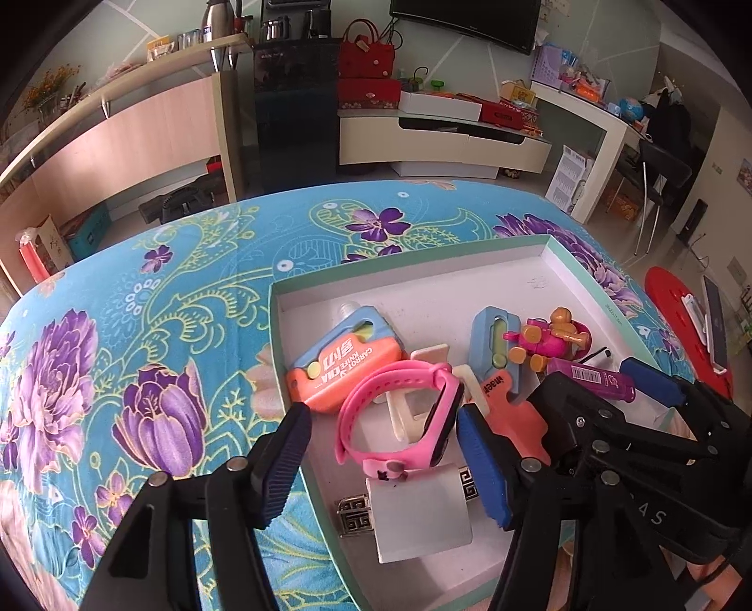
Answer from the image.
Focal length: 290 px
How wide is the pink watch, for grasping purposes?
A) 48mm B) 84mm
-> A)
Between the blue flowered cloth at pixel 137,359 and the pink watch at pixel 403,374, how far is it?
A) 142mm B) 218mm
-> B)
Which sits closer to the camera, the blue flowered cloth or the pink watch, in this frame?
A) the pink watch B) the blue flowered cloth
-> A)
